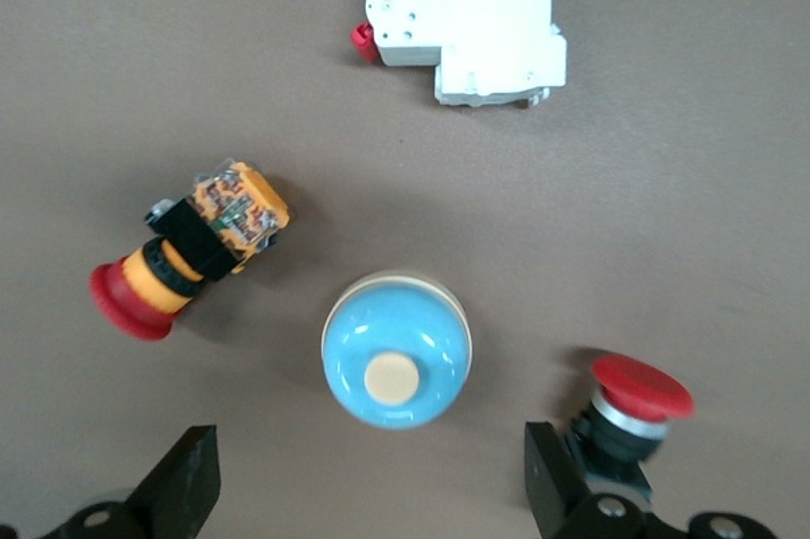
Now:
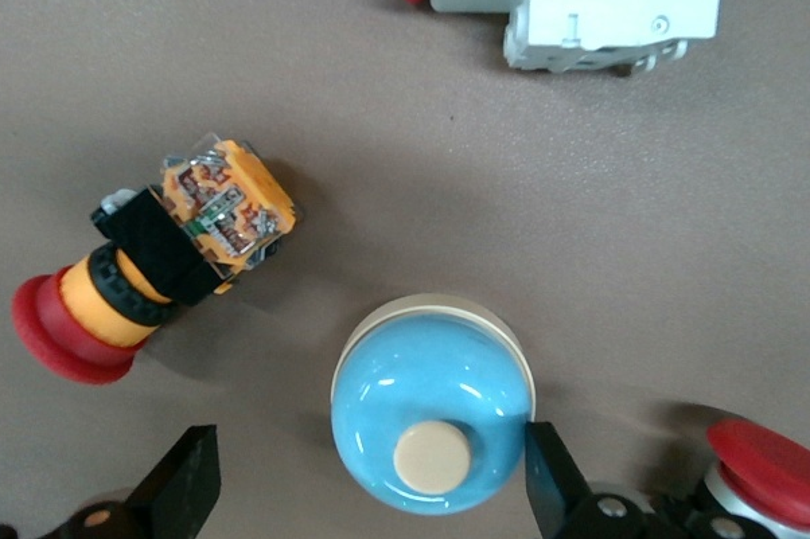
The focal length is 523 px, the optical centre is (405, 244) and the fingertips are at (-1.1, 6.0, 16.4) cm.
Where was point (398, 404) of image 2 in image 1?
[369, 344]
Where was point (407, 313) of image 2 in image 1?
[375, 283]
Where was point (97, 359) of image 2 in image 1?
[150, 321]
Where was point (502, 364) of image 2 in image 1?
[443, 316]
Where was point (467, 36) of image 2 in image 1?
[409, 82]
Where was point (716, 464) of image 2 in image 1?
[598, 387]
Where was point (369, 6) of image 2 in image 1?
[339, 63]
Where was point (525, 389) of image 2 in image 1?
[464, 338]
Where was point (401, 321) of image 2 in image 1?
[372, 289]
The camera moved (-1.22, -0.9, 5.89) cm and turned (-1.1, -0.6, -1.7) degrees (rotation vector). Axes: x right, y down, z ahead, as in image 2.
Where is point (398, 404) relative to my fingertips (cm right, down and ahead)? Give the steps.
In image 1: (369, 344)
Lens distortion: small
Without the rotation = (369, 344) rotated by (1.1, 0.6, 1.7) degrees = (372, 333)
Shift in y = 333 - 404 = -71 px
Pixels from centre = 333 - 244 = 89 px
Depth = (focal length * move down - pixels from centre * move ahead) / shift = (523 * (-0.9) - 89 * 5.89) / (-71) = (-470.7 - 524.21) / (-71) = -994.91 / (-71) = 14.0 cm
Right of the camera = (x - centre x) * depth / focal length = (398 - 405) * 14.0 / 523 = -0.2 cm
Down from the camera = (y - centre y) * depth / focal length = (404 - 244) * 14.0 / 523 = 4.3 cm
From the fingertips = (right, down, depth) - fingertips = (-0.2, 4.3, 14.0) - (-1.1, 6.0, 16.4) = (0.9, -1.7, -2.4) cm
Would closing now pinch that exact spot? no
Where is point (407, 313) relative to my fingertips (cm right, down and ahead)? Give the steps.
In image 1: (375, 283)
Lens distortion: small
Without the rotation = (375, 283) rotated by (1.1, 0.6, 1.7) degrees = (380, 272)
Shift in y = 272 - 313 = -41 px
Pixels from centre = 272 - 244 = 28 px
Depth = (focal length * move down - pixels from centre * move ahead) / shift = (523 * (-0.9) - 28 * 5.89) / (-41) = (-470.7 - 164.92) / (-41) = -635.62 / (-41) = 15.5 cm
Right of the camera = (x - centre x) * depth / focal length = (407 - 405) * 15.5 / 523 = 0.1 cm
Down from the camera = (y - centre y) * depth / focal length = (313 - 244) * 15.5 / 523 = 2.0 cm
From the fingertips = (right, down, depth) - fingertips = (0.1, 2.0, 15.5) - (-1.1, 6.0, 16.4) = (1.2, -4.0, -0.9) cm
Would closing now pinch that exact spot? no
